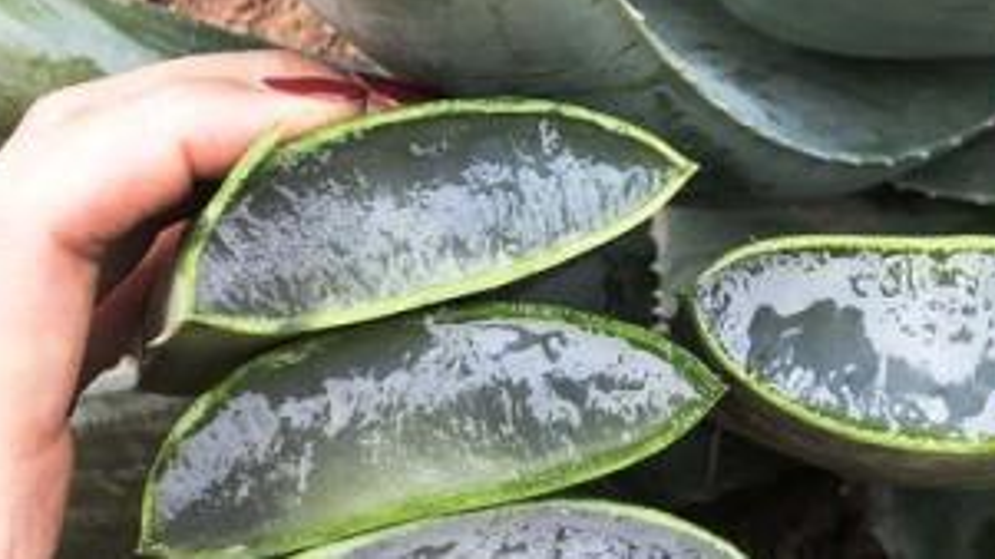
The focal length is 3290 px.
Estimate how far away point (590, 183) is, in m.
0.58
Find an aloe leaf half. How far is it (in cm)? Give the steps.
Position in the image: (401, 219)
Edge pixels: (170, 292), (666, 147)
Apparent size = sqrt((666 - 170)**2 + (292 - 147)**2) = 517 px
Real size ~ 9.0 cm
Distance from the camera = focal length * real size / apparent size = 3290 * 9.0 / 517 = 57.3 cm
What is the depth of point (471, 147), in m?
0.58
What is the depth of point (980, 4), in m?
0.66
